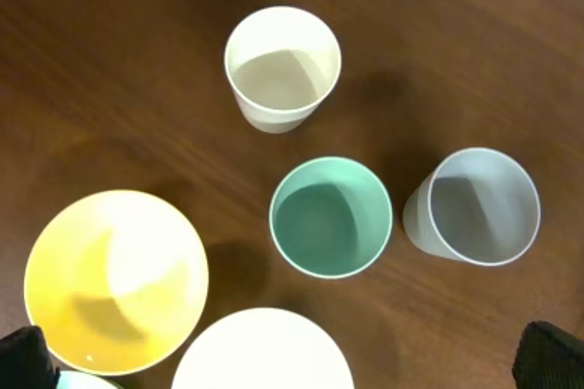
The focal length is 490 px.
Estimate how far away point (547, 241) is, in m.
0.402
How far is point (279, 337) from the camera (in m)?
0.346
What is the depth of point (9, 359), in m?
0.081
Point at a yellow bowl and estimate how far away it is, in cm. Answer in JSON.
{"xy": [116, 272], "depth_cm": 36.7}
